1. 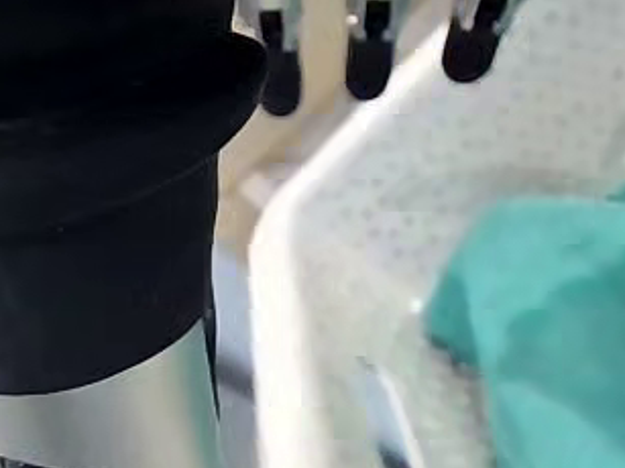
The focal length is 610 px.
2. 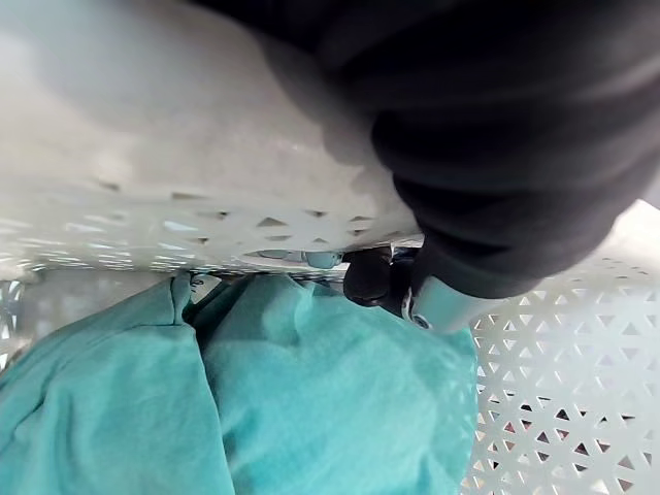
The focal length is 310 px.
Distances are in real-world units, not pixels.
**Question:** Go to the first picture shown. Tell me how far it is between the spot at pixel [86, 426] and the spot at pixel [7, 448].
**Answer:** ~0.011 m

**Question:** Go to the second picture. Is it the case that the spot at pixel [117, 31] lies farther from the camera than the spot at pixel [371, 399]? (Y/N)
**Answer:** N.

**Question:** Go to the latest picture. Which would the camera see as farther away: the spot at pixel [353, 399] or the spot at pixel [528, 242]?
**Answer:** That's the spot at pixel [353, 399].

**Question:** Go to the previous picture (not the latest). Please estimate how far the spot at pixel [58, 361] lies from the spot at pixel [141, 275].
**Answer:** ~0.012 m

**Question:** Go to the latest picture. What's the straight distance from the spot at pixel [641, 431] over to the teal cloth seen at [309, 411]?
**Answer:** About 0.167 m apart.

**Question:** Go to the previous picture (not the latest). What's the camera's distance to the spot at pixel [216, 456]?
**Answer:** Approximately 0.089 m.

